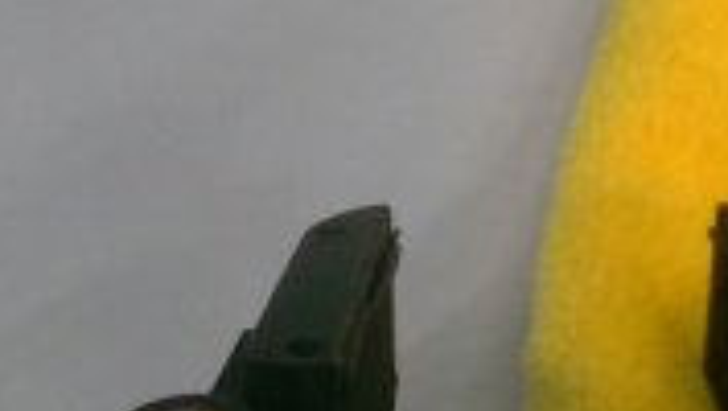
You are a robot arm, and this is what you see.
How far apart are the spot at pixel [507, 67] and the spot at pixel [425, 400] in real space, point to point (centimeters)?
6.1 cm
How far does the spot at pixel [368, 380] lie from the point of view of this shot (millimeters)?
83 mm
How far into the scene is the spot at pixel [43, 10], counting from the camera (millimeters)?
167 mm
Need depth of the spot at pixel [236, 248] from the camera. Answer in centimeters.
14.8 cm
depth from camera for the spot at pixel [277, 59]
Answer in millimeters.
161 mm
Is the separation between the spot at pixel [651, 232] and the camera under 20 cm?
Yes
